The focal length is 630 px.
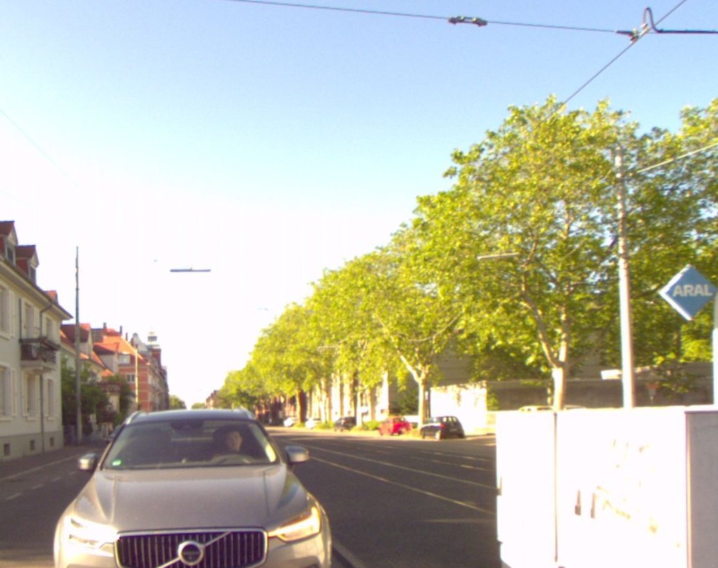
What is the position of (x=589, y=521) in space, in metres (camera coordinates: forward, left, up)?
(4.33, -1.42, -1.53)

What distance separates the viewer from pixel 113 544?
11.0 ft

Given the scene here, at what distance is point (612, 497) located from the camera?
4.12 meters

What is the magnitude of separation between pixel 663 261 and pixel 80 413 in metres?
29.7

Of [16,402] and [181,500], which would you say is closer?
[181,500]

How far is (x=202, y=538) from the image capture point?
3518 mm

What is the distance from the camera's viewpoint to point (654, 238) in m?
31.7

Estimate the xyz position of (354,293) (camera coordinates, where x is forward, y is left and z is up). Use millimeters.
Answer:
(47105, 735, -735)

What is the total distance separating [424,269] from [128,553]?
33724mm

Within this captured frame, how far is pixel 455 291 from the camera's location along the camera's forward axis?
33.1 m

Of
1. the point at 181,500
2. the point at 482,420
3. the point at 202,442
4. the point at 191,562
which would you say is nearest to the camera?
the point at 191,562

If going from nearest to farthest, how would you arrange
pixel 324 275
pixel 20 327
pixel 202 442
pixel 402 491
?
pixel 202 442, pixel 402 491, pixel 20 327, pixel 324 275

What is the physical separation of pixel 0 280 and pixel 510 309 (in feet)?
85.3

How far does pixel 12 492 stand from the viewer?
1304cm

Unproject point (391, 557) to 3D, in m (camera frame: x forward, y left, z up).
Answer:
(6.70, -0.36, -2.93)

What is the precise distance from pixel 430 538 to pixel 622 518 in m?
4.26

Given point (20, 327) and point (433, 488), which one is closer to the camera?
point (433, 488)

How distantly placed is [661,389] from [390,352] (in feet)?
58.6

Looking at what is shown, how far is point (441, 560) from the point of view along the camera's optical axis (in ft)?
21.7

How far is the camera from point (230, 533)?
11.9ft

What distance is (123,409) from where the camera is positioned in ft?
213

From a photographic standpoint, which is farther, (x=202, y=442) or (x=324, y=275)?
(x=324, y=275)

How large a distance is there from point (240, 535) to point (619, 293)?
1217 inches
